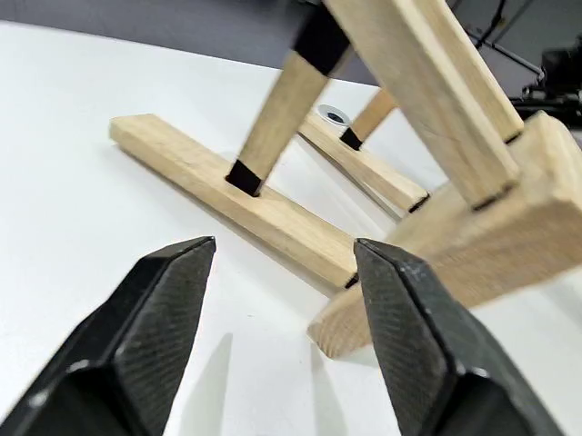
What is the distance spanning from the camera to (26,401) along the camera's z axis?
6.1 cm

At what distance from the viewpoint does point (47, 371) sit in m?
0.068

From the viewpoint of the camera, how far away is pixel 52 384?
0.214 feet

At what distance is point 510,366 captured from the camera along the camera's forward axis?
0.072 metres

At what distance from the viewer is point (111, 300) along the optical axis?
0.216 feet

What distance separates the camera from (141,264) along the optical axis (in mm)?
73

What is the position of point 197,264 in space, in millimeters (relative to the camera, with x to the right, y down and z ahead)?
(-30, 11, 90)

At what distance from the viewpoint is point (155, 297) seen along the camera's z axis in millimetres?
66

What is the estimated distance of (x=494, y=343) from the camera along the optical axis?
74 mm

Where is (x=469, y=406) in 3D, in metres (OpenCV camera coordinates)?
(0.046, 0.045, 0.070)

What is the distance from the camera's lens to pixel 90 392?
72mm
